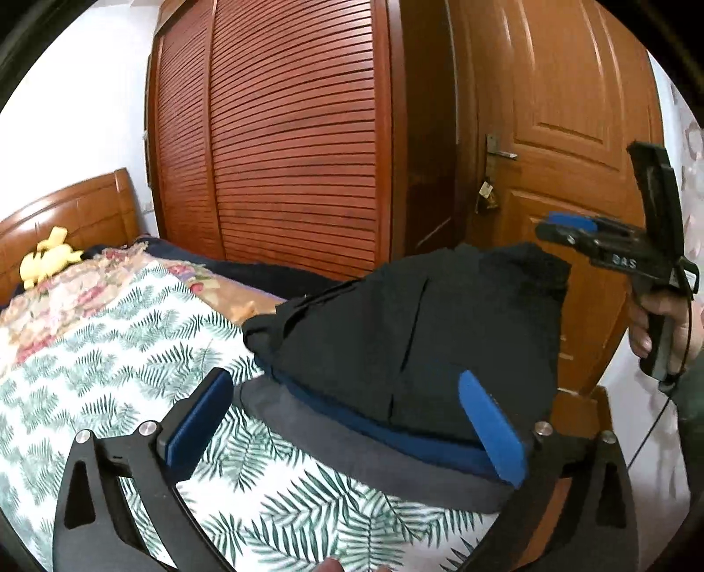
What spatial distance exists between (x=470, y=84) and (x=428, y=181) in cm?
50.8

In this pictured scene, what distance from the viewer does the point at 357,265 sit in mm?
646

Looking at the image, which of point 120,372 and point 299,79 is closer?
point 120,372

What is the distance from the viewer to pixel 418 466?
0.734ft

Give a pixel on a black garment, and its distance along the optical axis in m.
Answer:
[396, 334], 0.265 m

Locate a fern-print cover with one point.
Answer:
(110, 352)

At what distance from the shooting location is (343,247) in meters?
0.65

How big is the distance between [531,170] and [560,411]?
42.68 inches

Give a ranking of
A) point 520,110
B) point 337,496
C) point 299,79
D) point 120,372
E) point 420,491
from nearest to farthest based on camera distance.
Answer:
1. point 420,491
2. point 337,496
3. point 120,372
4. point 299,79
5. point 520,110

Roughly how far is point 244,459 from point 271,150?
0.69 meters

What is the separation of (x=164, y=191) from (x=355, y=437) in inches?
58.20

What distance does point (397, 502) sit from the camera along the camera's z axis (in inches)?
8.98

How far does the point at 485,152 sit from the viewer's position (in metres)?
0.77

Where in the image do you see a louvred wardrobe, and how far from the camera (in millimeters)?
(282, 145), 605 millimeters

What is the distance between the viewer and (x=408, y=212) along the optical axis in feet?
1.96

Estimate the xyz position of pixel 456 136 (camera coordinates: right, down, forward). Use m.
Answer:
(0.396, -0.573, 0.789)

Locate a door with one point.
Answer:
(568, 132)

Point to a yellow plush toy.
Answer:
[48, 259]

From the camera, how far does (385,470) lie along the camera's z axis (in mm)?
237

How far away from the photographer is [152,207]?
1.46 metres

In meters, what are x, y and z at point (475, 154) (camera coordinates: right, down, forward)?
(0.468, -0.510, 0.797)

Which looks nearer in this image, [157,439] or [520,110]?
[157,439]
